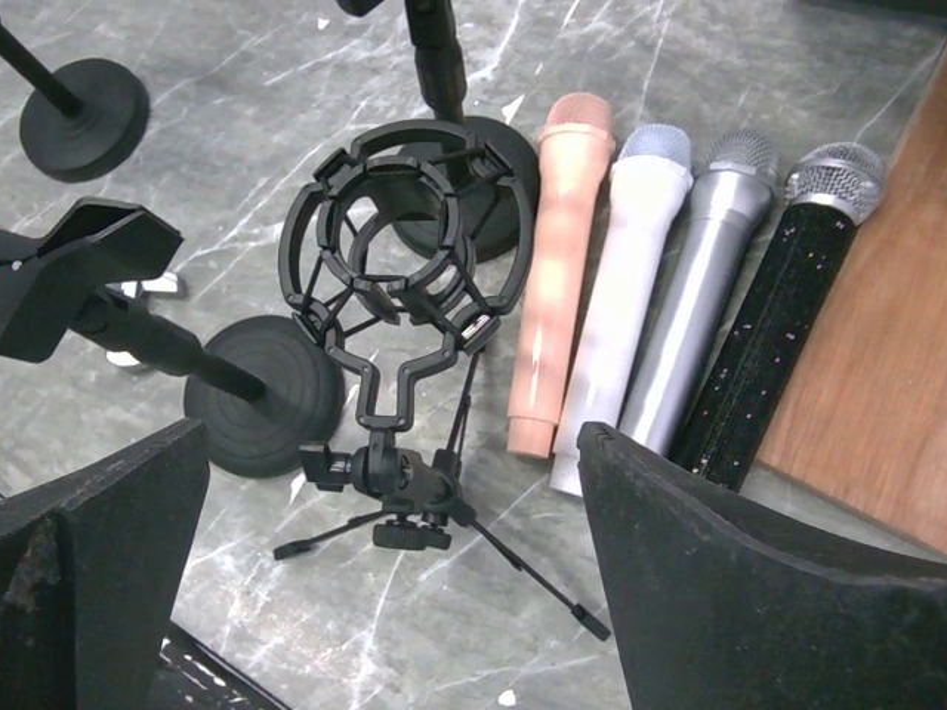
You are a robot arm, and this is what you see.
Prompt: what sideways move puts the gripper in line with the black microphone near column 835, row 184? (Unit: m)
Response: right by 0.244 m

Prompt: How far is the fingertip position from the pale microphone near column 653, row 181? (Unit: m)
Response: about 0.306 m

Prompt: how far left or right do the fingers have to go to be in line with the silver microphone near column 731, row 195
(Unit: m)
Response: right by 0.192 m

